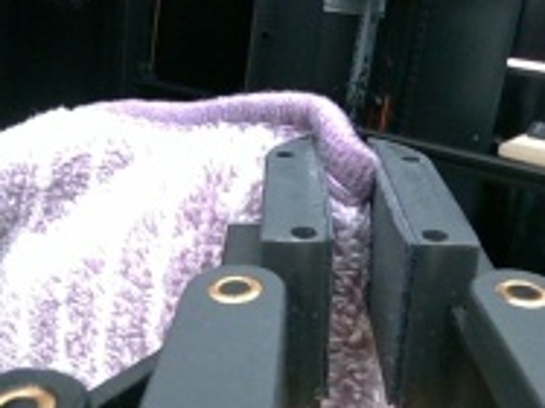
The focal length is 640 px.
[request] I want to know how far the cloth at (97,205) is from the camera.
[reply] 139 mm
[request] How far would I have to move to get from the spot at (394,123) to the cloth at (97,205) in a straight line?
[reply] 2049 mm
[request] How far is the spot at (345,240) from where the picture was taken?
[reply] 104 mm
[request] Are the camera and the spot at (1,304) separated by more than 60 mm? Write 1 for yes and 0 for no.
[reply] 1
